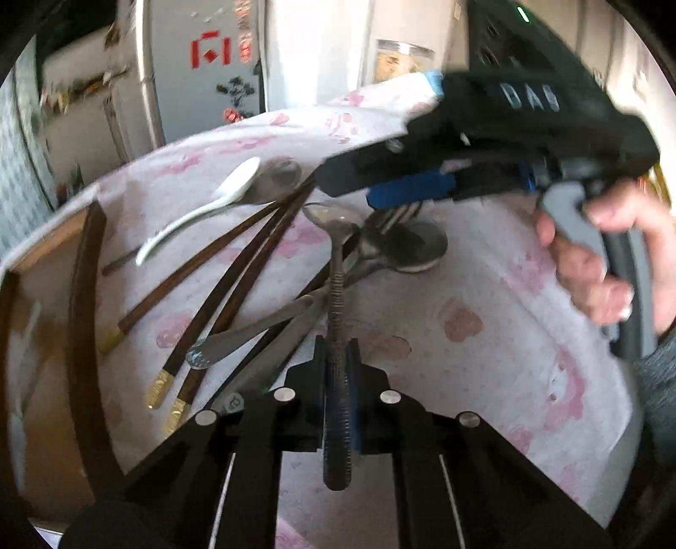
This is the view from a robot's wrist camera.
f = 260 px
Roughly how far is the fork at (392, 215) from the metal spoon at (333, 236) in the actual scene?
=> 46 mm
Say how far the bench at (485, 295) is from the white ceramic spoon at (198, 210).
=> 227 mm
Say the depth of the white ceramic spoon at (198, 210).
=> 185 mm
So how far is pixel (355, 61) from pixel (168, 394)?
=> 937 mm
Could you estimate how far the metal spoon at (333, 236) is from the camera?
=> 176 mm
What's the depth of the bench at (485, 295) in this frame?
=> 159 mm
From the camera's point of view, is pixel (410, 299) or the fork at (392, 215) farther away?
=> the fork at (392, 215)
